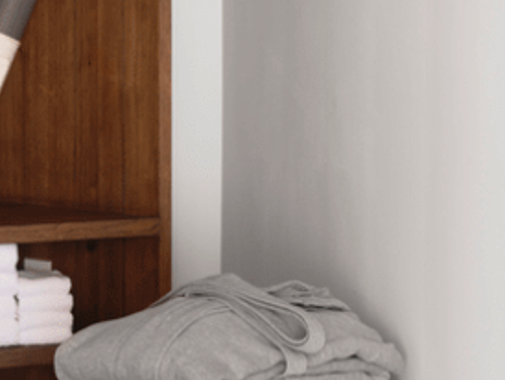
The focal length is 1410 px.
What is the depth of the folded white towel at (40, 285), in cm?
288.5
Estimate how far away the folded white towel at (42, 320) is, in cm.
287.1
